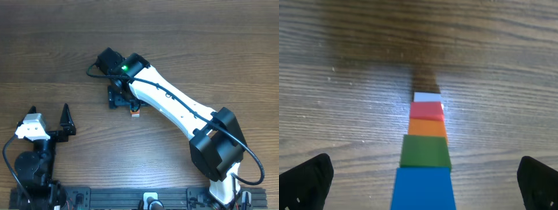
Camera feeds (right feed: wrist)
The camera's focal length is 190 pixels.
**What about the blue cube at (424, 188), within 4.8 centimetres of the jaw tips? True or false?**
True

